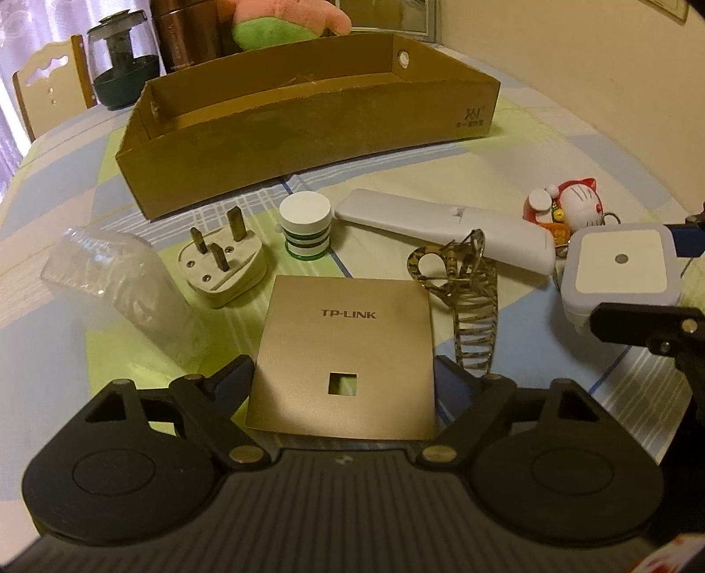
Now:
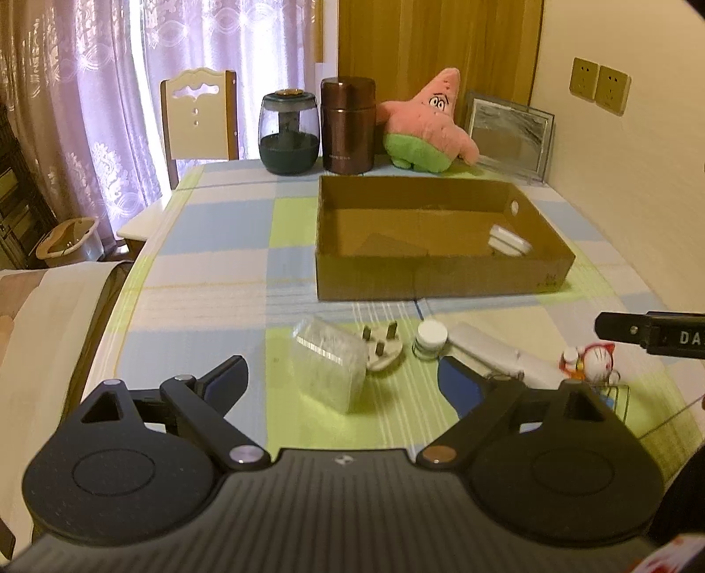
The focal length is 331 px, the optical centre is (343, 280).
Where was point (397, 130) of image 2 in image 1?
[244, 17]
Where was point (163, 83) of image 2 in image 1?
[15, 75]
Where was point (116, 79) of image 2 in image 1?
out of view
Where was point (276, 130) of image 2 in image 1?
[110, 64]
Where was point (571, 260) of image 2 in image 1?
[495, 88]
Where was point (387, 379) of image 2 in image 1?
[252, 303]
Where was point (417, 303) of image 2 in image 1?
[285, 182]
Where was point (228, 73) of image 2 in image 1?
[74, 38]
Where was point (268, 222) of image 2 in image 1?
[100, 158]
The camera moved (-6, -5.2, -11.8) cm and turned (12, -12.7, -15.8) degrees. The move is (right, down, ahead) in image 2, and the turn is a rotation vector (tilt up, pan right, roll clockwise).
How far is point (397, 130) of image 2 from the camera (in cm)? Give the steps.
Same point in image 1: (244, 17)
Lens distortion: too large to triangulate
Depth by eye ≈ 60.5 cm
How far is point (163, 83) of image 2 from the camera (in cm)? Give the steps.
Same point in image 1: (15, 75)
Lens distortion: too large to triangulate
Depth by eye ≈ 102.9 cm
